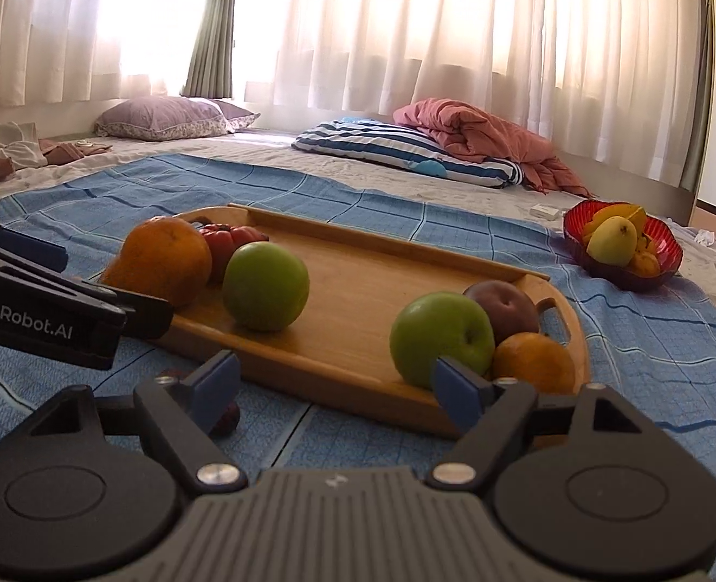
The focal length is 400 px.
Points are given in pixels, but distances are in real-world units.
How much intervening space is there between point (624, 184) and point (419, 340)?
68.53 inches

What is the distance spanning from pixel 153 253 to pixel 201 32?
1669 millimetres

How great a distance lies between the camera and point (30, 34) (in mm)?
713

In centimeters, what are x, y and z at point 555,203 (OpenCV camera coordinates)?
(59.4, -25.0, 108.7)

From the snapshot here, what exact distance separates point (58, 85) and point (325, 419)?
53.60 inches

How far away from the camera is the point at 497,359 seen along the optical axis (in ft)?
0.705

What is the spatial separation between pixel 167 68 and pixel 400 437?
178.0cm

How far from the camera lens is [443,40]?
142.2 centimetres

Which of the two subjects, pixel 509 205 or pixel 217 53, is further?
pixel 217 53

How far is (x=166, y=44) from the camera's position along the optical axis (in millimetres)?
1358

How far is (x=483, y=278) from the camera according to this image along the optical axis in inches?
16.19

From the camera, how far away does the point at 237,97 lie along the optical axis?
1.682 metres

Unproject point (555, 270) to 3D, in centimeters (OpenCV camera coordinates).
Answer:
(25.8, -2.3, 48.2)

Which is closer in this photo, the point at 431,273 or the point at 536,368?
the point at 536,368

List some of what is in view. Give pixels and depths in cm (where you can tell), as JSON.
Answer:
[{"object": "date", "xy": [230, 417]}, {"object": "wooden tray", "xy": [359, 295], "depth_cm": 33.6}]

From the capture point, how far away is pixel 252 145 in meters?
1.223

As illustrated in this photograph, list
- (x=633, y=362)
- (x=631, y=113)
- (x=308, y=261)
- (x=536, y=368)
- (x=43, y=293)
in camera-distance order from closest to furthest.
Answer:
1. (x=43, y=293)
2. (x=536, y=368)
3. (x=633, y=362)
4. (x=308, y=261)
5. (x=631, y=113)

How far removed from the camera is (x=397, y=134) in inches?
45.84
